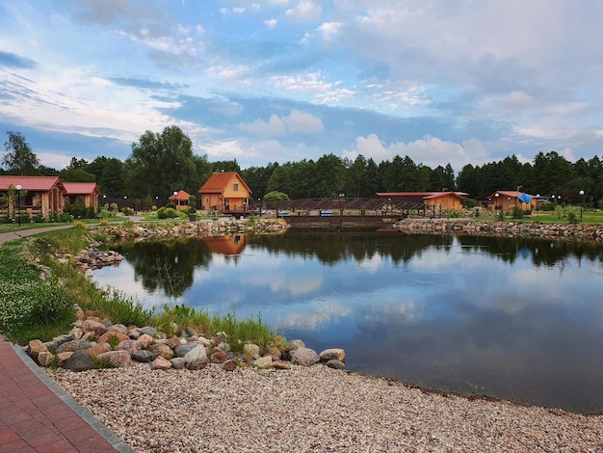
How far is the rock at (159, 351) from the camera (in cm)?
649.6
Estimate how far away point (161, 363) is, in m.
5.945
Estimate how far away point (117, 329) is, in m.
7.258
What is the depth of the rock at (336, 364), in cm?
743.4
